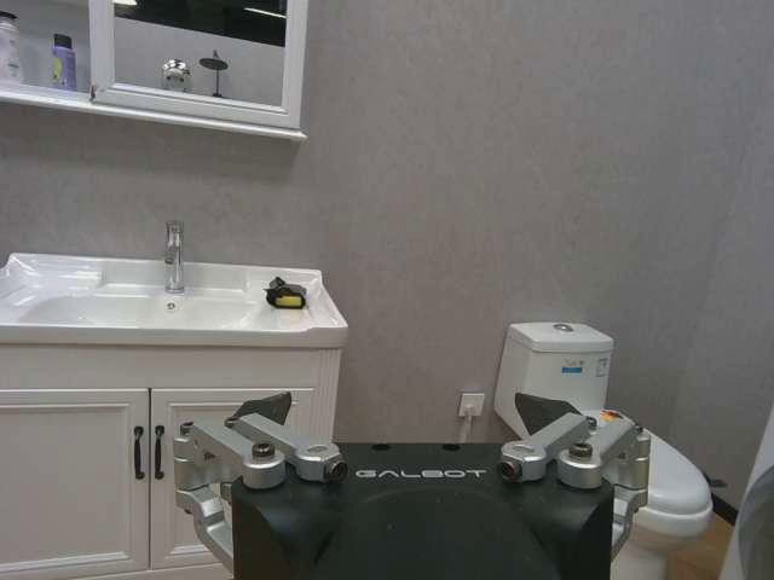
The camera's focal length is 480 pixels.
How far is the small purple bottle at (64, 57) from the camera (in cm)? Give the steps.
True size ~ 11.9 cm
Edge pixels: (64, 35), (64, 88)
Size in the image = 88 - 35 = 53 px
Distance from the camera = focal length * true size / size in the image = 480 * 11.9 / 53 = 107.8 cm
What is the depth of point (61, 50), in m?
1.075
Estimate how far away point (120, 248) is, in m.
1.280
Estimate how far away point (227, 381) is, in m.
0.979
